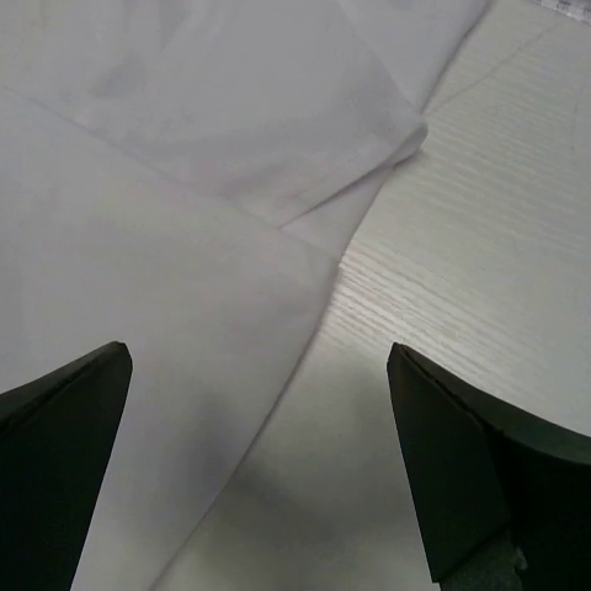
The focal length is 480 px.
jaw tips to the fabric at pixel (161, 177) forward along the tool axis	12.4 cm
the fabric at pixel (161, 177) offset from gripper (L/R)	5.5 cm to the left
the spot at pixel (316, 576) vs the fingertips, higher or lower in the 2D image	lower
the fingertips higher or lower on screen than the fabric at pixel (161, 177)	lower
